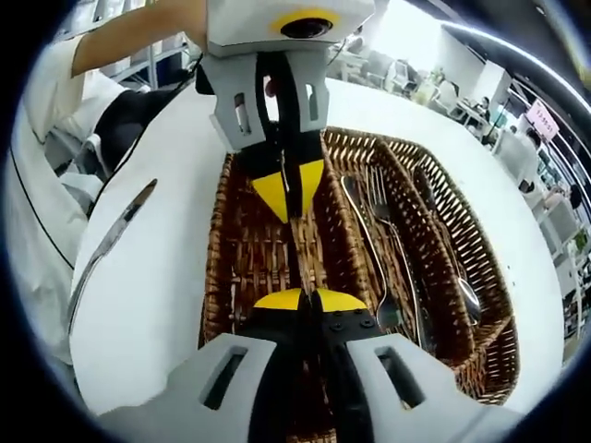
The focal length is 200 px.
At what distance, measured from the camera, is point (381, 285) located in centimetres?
14.5

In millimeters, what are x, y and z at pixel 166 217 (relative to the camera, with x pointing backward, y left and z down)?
(-154, 135, 11)

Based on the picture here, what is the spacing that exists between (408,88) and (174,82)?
155.97 inches

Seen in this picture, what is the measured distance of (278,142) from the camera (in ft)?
0.426

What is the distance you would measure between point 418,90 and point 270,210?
392.9cm

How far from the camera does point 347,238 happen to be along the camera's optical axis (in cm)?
12.3

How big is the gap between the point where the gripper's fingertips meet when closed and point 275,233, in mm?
60

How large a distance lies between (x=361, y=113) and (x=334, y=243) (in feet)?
1.167

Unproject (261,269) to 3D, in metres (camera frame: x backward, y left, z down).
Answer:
(-0.141, 0.034, 0.048)

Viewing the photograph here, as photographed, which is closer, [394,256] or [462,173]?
[394,256]

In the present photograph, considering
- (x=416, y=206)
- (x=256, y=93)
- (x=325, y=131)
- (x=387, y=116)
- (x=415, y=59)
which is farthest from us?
(x=415, y=59)

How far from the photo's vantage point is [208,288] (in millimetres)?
82

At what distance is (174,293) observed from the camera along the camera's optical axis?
116 millimetres

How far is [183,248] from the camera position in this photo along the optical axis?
141 mm

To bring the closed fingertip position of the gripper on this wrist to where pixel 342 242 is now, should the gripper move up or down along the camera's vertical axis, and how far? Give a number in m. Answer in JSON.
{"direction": "up", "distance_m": 0.030}

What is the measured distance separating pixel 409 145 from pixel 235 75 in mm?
227

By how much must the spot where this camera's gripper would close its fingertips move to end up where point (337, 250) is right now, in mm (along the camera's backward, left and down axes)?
(-9, -11, -23)

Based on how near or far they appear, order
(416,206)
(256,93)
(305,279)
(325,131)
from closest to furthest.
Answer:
(256,93) → (305,279) → (416,206) → (325,131)

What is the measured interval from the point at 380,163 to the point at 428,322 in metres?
0.179

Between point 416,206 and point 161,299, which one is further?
point 416,206

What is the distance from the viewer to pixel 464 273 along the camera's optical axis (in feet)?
0.518

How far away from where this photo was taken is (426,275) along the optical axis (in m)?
0.143

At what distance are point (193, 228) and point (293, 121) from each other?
0.410ft

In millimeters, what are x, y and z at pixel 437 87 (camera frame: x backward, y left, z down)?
(-2317, -2226, -2020)

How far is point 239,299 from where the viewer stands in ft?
0.401

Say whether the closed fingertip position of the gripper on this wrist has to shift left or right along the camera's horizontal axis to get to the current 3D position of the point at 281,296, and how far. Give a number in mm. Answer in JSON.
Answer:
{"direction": "left", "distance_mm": 25}

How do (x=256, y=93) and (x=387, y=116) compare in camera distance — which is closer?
(x=256, y=93)
